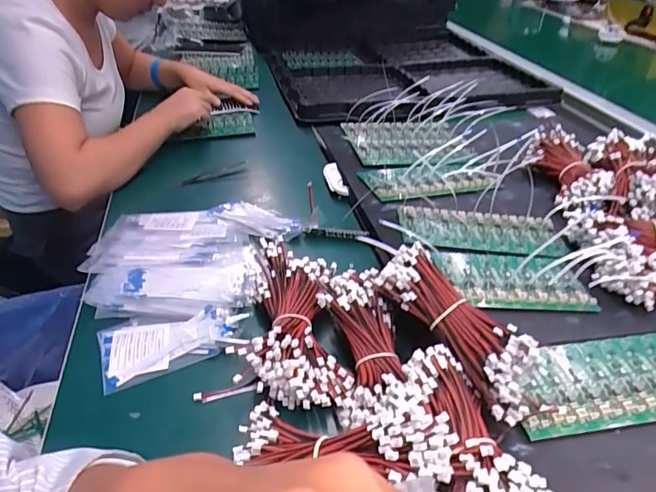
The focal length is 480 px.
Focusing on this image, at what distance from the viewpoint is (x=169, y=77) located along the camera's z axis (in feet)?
3.140

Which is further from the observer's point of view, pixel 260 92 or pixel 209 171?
pixel 260 92

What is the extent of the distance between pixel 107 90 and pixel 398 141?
49.0 cm

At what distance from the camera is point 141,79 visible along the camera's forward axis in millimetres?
1017

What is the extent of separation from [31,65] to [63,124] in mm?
100

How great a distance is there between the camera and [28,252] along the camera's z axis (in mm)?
878

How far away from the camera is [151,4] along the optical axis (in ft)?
2.536

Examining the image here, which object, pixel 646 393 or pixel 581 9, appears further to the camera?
pixel 581 9

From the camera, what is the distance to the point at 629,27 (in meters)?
1.366

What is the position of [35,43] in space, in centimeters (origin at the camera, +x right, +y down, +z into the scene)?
(-40.6, -28.2, 64.3)

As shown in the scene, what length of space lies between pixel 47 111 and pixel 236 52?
0.663 metres

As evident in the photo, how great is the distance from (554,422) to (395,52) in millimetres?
1157

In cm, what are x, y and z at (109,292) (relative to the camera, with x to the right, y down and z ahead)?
(-23.4, 5.0, 49.8)

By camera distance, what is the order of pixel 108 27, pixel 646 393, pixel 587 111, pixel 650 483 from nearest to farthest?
pixel 650 483 < pixel 646 393 < pixel 108 27 < pixel 587 111

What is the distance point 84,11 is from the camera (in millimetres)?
791

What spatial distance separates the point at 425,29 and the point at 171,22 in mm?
724

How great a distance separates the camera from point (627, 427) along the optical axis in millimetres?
402

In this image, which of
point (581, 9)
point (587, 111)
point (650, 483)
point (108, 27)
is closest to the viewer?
point (650, 483)

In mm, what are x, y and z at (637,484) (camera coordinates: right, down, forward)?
(232, 179, 370)

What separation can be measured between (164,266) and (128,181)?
10.15 inches

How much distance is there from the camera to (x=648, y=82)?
1.411m

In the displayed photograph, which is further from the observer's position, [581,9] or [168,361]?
[581,9]

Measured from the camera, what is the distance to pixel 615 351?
0.460 meters
